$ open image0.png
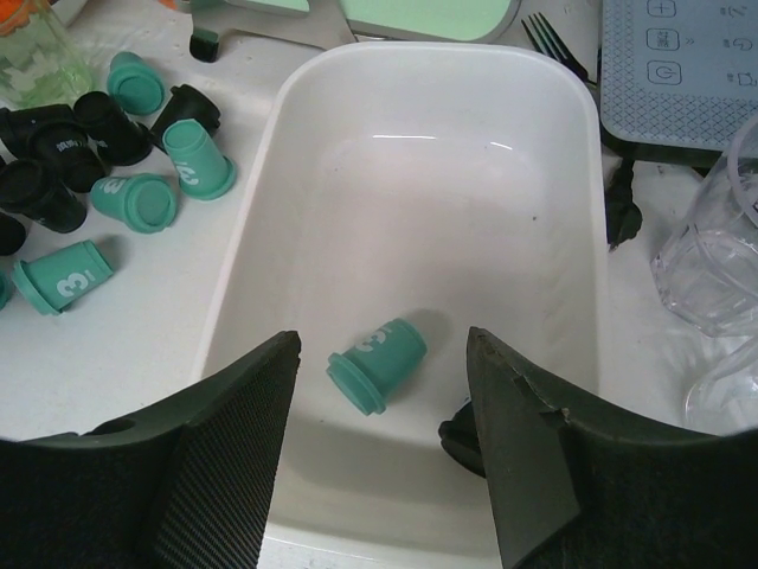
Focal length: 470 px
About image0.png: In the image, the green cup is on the left.
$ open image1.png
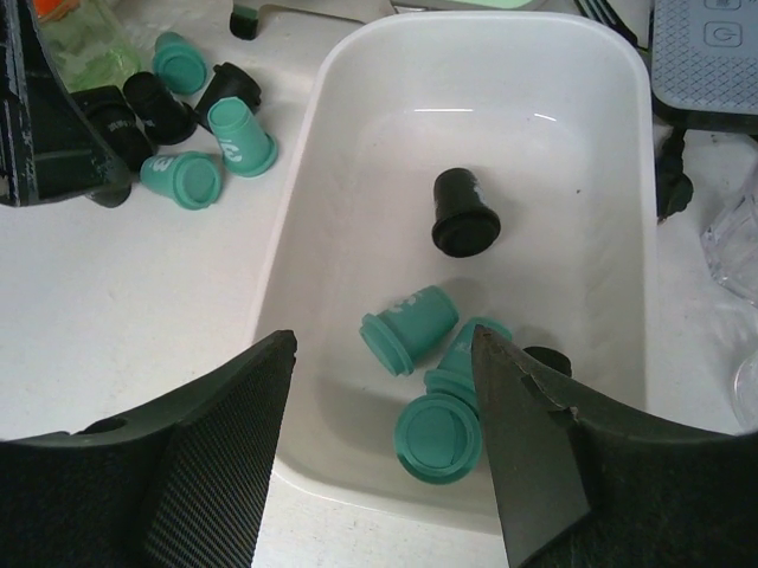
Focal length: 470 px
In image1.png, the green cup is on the left.
